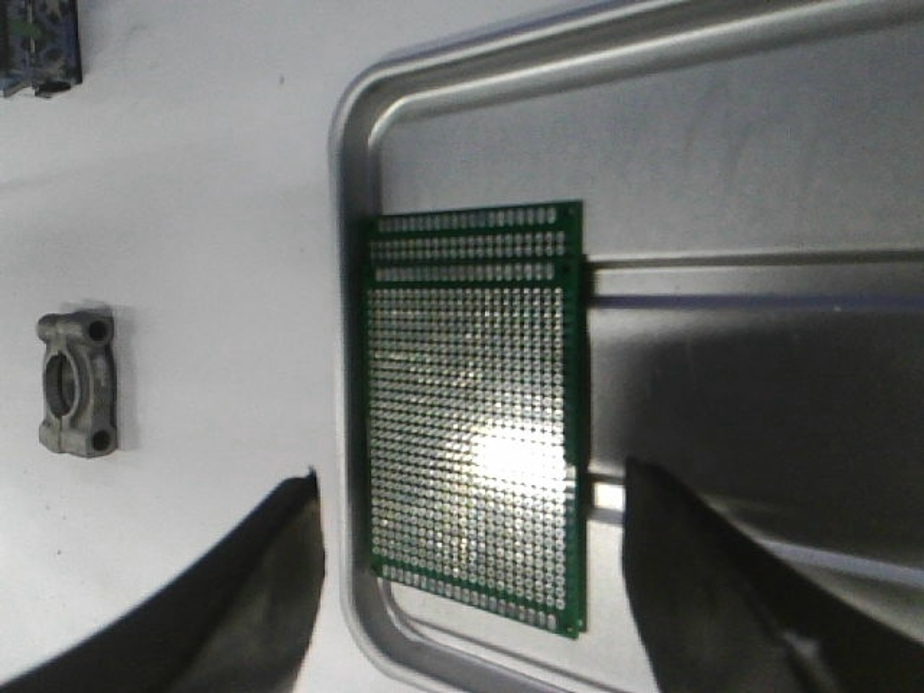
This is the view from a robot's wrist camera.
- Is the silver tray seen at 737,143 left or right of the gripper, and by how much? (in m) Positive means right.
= 0.046
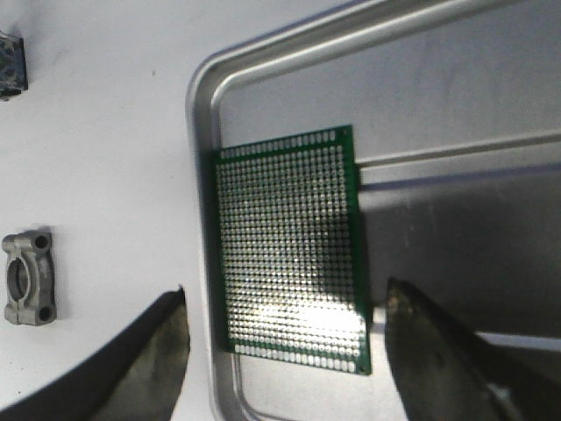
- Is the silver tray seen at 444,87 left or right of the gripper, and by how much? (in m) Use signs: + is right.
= 0.043
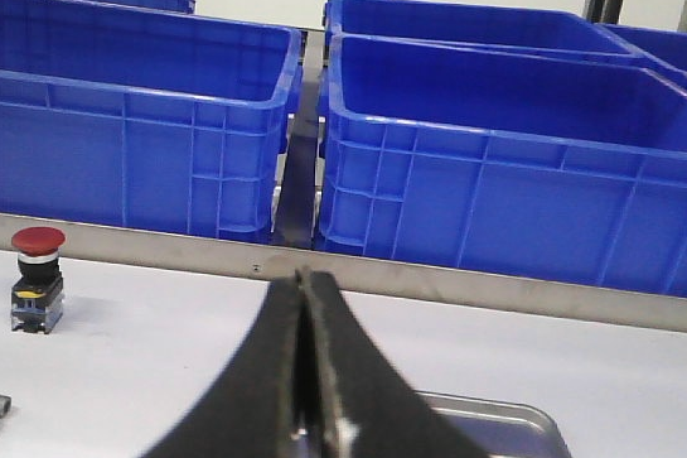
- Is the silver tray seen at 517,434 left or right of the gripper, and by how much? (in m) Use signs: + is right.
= 0.150
